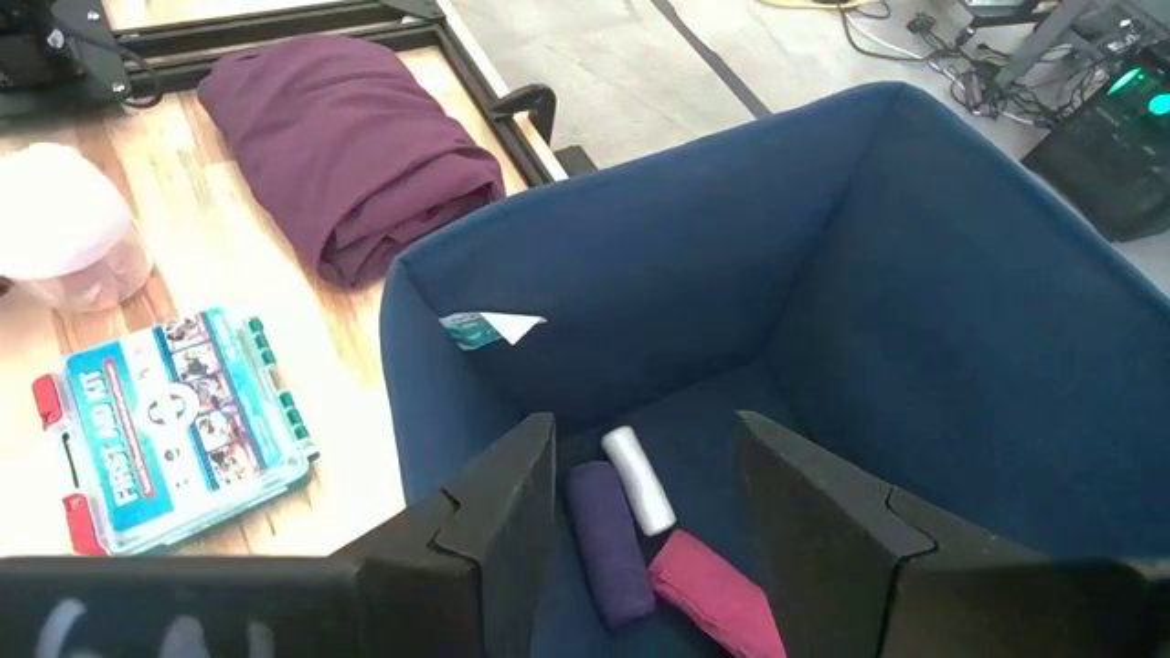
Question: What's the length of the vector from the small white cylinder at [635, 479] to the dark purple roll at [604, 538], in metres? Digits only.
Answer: 0.048

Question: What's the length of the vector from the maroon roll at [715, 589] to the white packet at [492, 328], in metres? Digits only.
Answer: 0.238

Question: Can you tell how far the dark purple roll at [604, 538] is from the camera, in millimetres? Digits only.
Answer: 402

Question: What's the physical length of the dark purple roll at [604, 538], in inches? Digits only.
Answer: 4.2

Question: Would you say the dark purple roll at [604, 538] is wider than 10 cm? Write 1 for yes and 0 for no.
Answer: 0

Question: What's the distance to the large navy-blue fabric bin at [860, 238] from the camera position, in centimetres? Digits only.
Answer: 33.1

